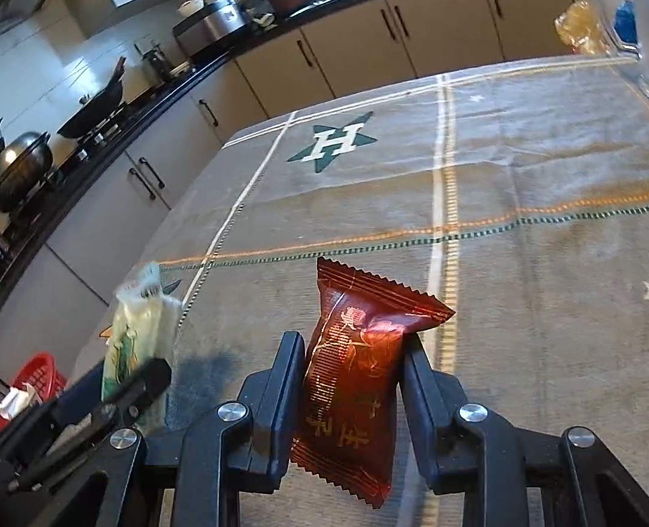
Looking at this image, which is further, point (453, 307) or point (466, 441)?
point (453, 307)

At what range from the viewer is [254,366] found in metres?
0.217

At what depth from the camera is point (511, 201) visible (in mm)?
213

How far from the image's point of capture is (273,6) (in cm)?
149.0

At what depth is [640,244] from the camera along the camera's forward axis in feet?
0.480

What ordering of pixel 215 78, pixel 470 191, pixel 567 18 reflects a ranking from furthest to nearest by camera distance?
pixel 215 78 > pixel 567 18 > pixel 470 191

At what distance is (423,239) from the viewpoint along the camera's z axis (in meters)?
0.228

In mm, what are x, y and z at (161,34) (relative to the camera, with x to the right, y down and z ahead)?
(-965, -1295, 1640)

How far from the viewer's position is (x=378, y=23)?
1.155 metres

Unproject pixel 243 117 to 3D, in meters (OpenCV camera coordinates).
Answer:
(-0.361, -0.635, 1.478)

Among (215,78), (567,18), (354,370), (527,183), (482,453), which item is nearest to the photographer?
(482,453)

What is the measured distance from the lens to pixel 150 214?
3.483ft

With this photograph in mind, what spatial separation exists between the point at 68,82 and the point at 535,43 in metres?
1.963

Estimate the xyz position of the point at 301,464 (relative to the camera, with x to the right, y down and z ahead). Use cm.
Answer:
(-0.8, 6.8, 11.0)

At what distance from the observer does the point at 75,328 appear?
0.799 metres

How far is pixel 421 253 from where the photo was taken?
0.221 meters

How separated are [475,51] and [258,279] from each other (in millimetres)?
1320

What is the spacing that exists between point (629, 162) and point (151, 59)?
1925 millimetres

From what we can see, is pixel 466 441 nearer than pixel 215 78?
Yes

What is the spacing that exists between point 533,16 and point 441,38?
1.238 feet

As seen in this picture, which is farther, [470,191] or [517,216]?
[470,191]

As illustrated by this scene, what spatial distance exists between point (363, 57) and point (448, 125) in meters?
1.196

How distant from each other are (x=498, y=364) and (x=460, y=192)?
13.3 cm
